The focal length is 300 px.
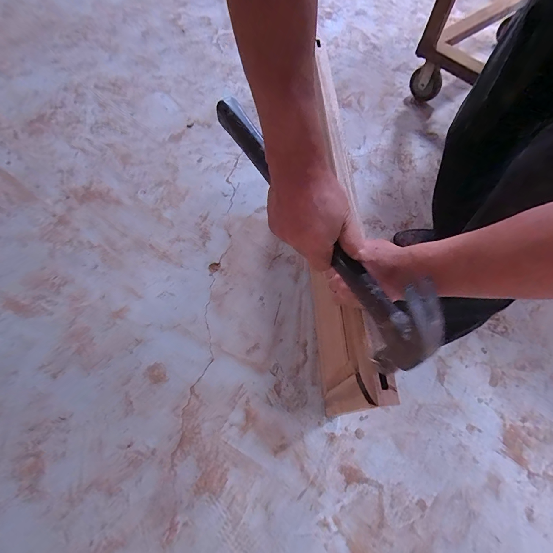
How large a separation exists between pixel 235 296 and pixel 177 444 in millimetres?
350

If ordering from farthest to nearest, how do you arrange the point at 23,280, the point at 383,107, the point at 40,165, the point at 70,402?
the point at 383,107, the point at 40,165, the point at 23,280, the point at 70,402

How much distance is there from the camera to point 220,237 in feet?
2.866

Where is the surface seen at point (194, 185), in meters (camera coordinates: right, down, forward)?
(-0.261, -0.290, 0.969)

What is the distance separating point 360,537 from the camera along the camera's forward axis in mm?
568

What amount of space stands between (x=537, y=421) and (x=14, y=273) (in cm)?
131.9

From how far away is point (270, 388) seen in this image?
2.267ft

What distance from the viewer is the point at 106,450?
2.041 ft

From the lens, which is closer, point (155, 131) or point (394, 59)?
point (155, 131)

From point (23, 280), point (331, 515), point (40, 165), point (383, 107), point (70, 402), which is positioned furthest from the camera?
point (383, 107)

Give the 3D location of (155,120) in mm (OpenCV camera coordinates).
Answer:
(-438, -567, 1102)

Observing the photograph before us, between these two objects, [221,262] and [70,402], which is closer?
[70,402]

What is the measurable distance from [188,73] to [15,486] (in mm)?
1363

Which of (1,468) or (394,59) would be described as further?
(394,59)

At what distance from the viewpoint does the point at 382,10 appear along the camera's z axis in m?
1.433

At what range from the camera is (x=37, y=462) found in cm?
61.4

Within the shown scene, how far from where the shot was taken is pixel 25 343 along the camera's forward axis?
72.3 centimetres

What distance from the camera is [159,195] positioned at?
0.953 metres

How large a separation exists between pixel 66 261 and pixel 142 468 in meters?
0.567

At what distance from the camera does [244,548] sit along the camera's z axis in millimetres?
559

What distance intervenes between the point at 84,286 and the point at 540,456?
111.4 cm

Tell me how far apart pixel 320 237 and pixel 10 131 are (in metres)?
1.275

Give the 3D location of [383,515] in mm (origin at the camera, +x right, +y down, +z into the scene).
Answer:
(205, 458, 585)
